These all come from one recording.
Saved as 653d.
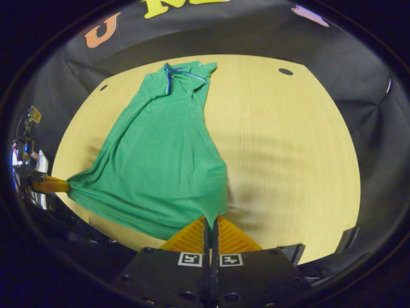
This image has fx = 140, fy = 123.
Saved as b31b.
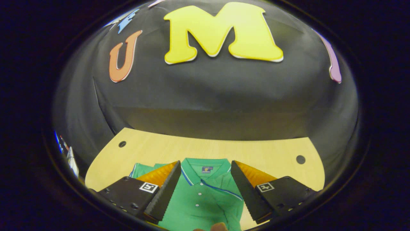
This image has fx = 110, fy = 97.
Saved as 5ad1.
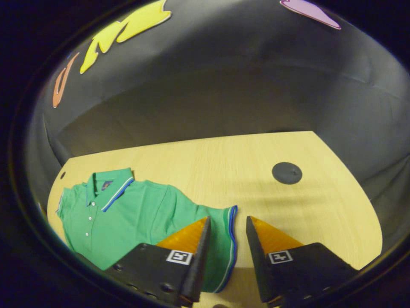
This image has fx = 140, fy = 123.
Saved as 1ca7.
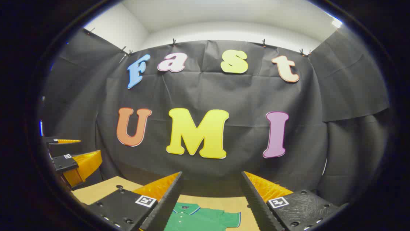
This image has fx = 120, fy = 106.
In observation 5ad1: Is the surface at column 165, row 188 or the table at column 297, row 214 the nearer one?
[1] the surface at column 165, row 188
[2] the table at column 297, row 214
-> 2
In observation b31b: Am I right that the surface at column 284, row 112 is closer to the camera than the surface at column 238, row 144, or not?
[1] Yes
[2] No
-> 1
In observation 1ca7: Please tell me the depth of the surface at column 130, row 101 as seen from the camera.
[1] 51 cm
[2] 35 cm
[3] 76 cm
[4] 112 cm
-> 3
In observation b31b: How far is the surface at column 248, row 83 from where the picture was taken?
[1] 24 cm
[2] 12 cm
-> 1
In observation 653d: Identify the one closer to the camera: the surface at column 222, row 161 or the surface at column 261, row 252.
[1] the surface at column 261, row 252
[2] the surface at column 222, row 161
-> 1
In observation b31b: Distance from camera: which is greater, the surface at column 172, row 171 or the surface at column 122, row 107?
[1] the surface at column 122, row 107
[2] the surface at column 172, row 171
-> 1
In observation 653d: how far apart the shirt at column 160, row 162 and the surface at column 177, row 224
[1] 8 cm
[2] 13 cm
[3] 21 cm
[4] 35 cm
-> 2
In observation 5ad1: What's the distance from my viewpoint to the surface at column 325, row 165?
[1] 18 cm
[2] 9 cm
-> 1
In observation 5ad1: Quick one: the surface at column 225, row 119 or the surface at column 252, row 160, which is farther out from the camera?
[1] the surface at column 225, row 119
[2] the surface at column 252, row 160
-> 1
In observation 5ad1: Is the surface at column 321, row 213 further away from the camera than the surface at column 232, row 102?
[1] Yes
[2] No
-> 2
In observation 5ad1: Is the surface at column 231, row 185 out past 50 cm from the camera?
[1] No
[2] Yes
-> 1
